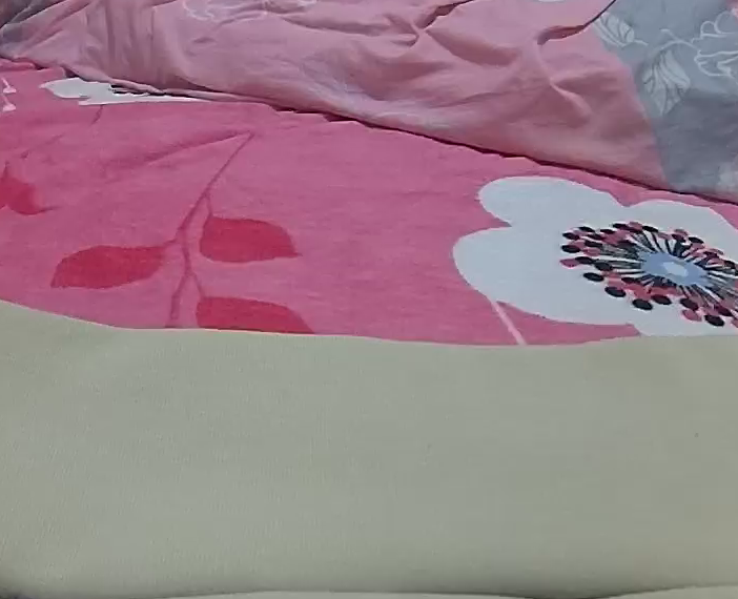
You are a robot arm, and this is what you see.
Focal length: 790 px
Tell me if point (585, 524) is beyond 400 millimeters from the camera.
no
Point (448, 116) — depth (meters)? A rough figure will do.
about 0.55 meters
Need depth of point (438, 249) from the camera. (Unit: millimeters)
about 387 millimeters
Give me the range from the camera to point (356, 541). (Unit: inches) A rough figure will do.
about 5 inches
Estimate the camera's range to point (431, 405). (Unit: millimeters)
about 178 millimeters
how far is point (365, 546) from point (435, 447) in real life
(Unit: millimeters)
about 34 millimeters
